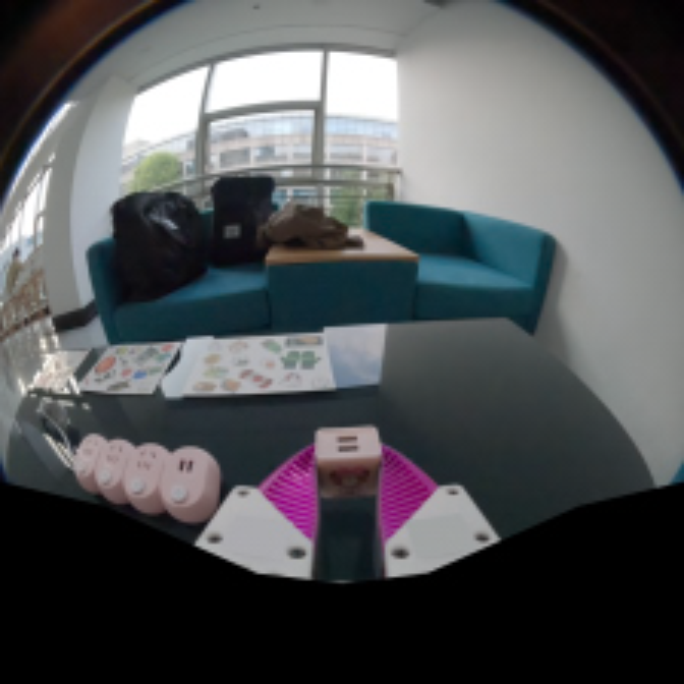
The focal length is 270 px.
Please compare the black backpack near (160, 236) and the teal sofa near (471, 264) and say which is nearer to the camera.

Comparing the black backpack near (160, 236) with the teal sofa near (471, 264), the nearer to the camera is the black backpack.

